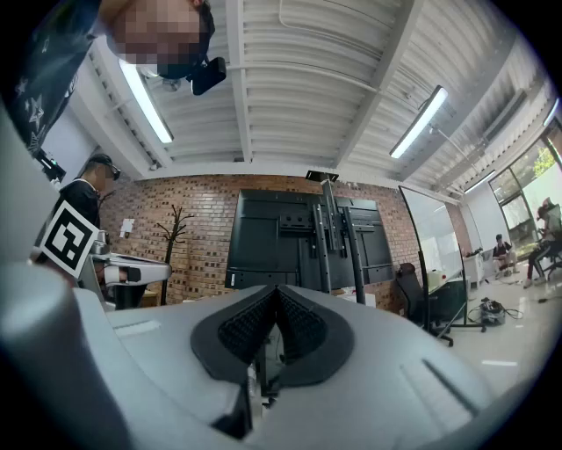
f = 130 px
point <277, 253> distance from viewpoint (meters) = 0.8
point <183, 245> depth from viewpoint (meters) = 1.3
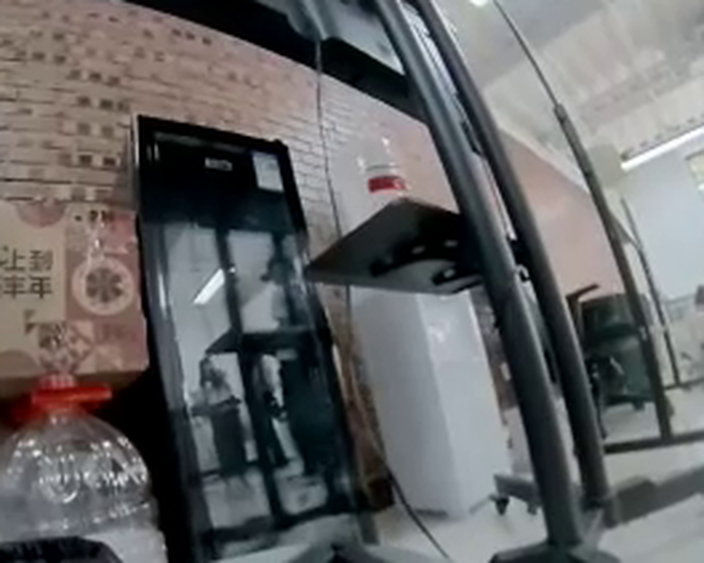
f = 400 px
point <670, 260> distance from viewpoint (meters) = 4.1
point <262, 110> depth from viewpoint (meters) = 1.6
